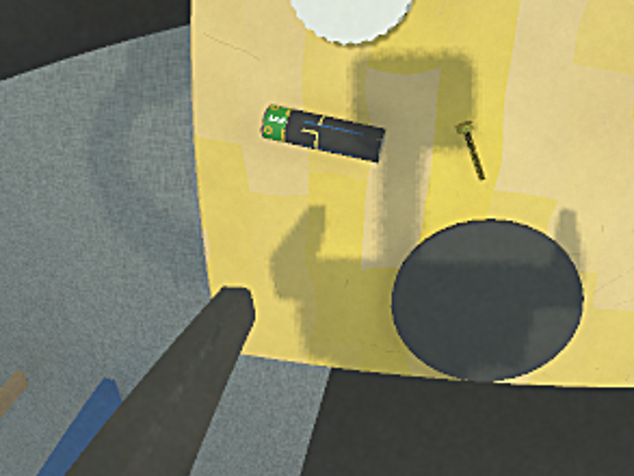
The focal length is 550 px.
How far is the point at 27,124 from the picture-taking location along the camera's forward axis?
1.25 meters

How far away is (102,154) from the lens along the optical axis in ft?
4.00

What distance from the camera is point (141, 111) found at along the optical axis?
1144mm

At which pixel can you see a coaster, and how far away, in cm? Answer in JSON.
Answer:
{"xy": [487, 299], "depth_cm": 24.3}

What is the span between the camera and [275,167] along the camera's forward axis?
9.58 inches

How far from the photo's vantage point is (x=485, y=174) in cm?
22.0

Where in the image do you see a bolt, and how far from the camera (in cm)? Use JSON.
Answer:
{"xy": [466, 130], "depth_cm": 20.7}

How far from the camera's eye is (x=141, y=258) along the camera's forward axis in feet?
4.34

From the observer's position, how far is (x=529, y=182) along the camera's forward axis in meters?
0.22

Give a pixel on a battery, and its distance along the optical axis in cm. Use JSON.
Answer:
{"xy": [323, 133], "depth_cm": 21.6}
